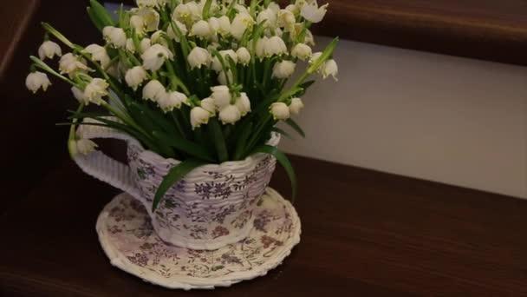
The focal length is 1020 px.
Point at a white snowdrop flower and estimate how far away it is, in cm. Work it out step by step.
Location: (156, 56)
Edge pixels: (143, 64), (169, 50)
Apparent size = sqrt((169 - 143)**2 + (64 - 50)**2) = 30 px
True size ~ 2.1 cm
Distance = focal length * true size / apparent size = 1020 * 2.1 / 30 = 71.4 cm
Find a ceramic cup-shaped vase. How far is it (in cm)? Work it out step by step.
Location: (192, 196)
Edge pixels: (74, 158), (251, 210)
Apparent size = sqrt((251 - 74)**2 + (210 - 158)**2) = 184 px
True size ~ 14.4 cm
Distance = focal length * true size / apparent size = 1020 * 14.4 / 184 = 79.8 cm
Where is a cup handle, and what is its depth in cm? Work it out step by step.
Location: (105, 161)
Edge pixels: (82, 125), (136, 197)
Apparent size = sqrt((136 - 82)**2 + (197 - 125)**2) = 90 px
True size ~ 7.4 cm
Distance = focal length * true size / apparent size = 1020 * 7.4 / 90 = 83.9 cm
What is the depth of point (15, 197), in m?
0.884
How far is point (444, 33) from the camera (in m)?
0.856
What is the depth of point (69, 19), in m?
0.910
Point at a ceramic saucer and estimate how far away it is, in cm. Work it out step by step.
Location: (196, 264)
Edge pixels: (102, 247), (298, 241)
Apparent size = sqrt((298 - 102)**2 + (247 - 241)**2) = 196 px
True size ~ 15.8 cm
Distance = focal length * true size / apparent size = 1020 * 15.8 / 196 = 82.2 cm
